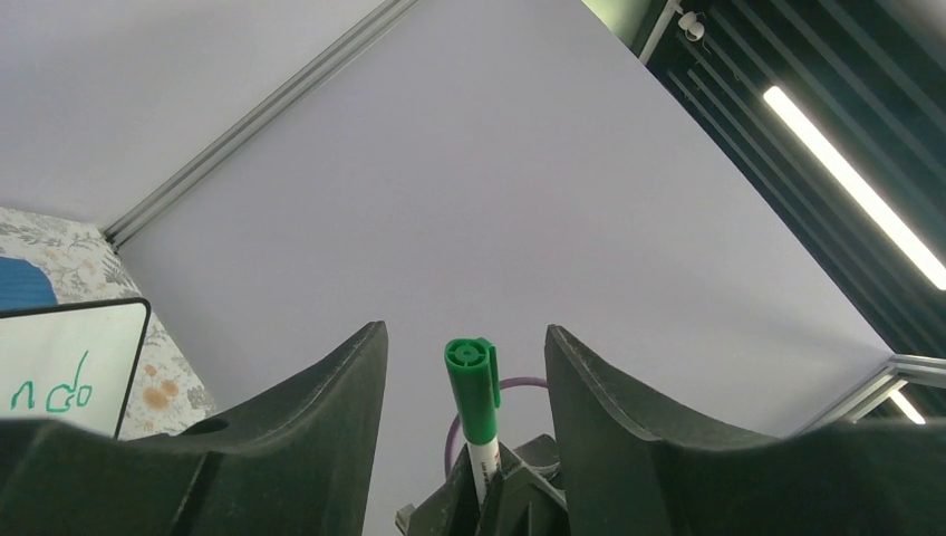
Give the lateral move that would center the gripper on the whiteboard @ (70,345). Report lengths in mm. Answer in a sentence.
The off-center distance of the whiteboard @ (70,345) from the gripper centerline is 351 mm left.
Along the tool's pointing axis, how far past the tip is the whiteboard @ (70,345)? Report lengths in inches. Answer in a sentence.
Only counting the approach direction, the whiteboard @ (70,345) is forward of the fingertip plane by 5.3 in.
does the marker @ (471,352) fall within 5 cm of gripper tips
Yes.
